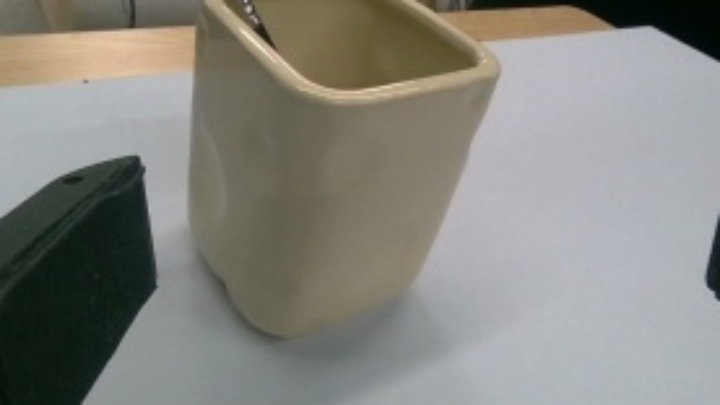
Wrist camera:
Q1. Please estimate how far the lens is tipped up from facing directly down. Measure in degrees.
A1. 51°.

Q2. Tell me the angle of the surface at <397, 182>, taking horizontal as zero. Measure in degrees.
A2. 88°.

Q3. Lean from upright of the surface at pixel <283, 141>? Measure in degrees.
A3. 1°.

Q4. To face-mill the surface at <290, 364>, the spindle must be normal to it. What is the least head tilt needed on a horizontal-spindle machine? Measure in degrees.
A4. 90°.

